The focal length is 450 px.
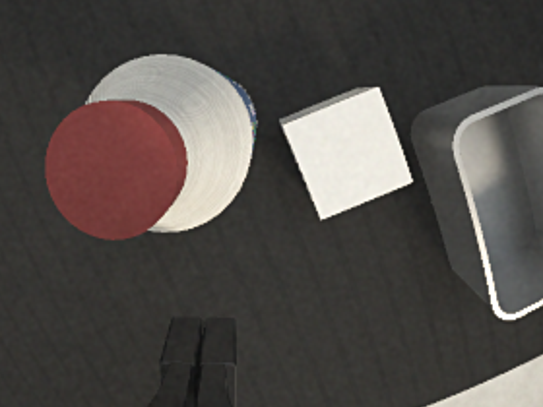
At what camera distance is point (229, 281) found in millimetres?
274

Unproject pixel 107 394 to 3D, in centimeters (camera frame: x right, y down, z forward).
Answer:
(-11.8, 14.0, 29.4)

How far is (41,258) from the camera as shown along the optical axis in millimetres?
269

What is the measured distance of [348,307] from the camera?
279mm

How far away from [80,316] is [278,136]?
0.176 metres

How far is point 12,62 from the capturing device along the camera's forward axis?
238 mm

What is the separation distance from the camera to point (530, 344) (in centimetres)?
29.1

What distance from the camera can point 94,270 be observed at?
27.1 centimetres

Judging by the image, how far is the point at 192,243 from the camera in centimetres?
26.7

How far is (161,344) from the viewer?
0.931ft

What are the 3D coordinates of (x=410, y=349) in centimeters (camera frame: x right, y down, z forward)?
(9.6, 9.9, 28.8)

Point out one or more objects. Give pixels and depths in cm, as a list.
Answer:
- bin (507,192): 26.0 cm
- bottle (138,157): 8.9 cm
- cube (346,150): 20.7 cm
